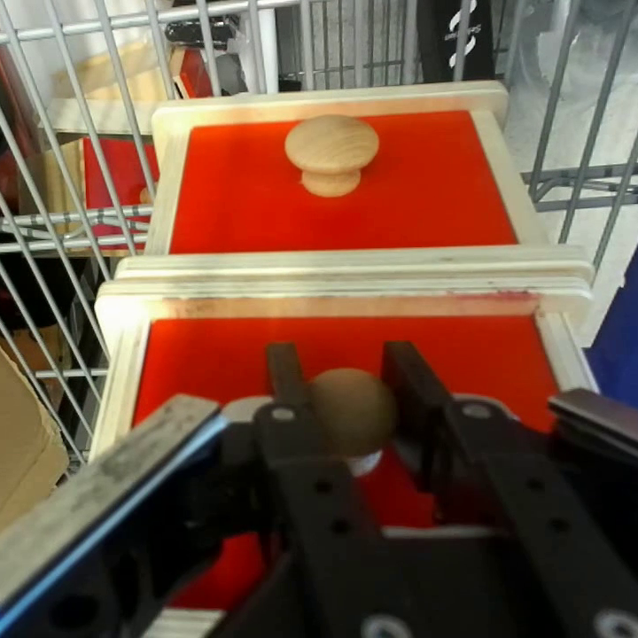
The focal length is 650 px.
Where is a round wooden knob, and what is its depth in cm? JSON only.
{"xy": [333, 140], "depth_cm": 23.1}
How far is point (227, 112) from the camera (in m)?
0.28
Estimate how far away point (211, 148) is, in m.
0.27
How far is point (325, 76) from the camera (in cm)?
93.0
